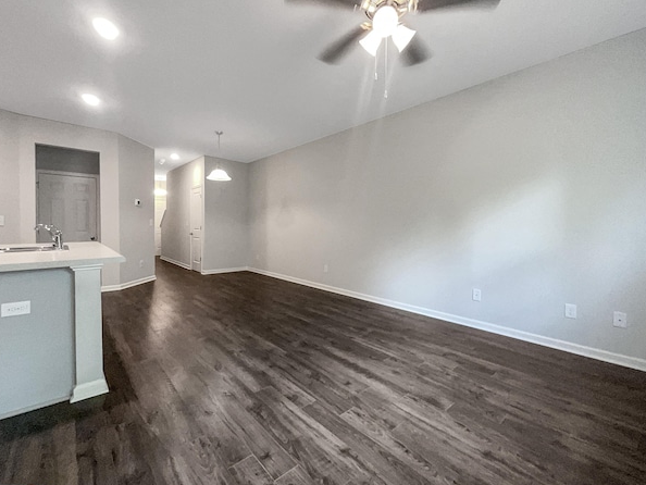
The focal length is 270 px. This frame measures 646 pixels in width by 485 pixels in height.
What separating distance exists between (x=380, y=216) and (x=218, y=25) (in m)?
2.87

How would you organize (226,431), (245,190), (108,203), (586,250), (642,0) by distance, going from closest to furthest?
(226,431)
(642,0)
(586,250)
(108,203)
(245,190)

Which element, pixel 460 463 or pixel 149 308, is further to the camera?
pixel 149 308

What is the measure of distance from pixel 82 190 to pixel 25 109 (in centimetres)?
158

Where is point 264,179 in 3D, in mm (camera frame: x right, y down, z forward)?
(-1369, -1440, 6270)

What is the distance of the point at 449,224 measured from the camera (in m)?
3.35

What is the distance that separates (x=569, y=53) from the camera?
2.61 meters

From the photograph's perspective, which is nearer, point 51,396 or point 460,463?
point 460,463

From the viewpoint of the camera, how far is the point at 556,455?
1.38 meters

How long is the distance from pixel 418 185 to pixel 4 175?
18.6 feet

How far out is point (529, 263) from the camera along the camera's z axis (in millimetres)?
2809

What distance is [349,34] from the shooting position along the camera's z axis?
7.07 ft

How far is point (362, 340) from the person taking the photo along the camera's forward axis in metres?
2.73

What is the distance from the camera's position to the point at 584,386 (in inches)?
79.5

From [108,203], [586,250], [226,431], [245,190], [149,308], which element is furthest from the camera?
[245,190]

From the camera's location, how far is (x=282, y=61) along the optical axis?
2640 millimetres

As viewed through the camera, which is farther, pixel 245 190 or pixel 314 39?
pixel 245 190

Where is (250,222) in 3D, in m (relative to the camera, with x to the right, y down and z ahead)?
(-1.83, -0.49, 6.73)

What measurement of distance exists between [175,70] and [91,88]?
3.98ft

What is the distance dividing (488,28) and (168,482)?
3592 mm

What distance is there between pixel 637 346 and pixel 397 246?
92.2 inches

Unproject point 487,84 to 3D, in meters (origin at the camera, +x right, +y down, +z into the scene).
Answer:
(1.80, -1.73, 3.08)

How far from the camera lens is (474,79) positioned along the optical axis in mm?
3046
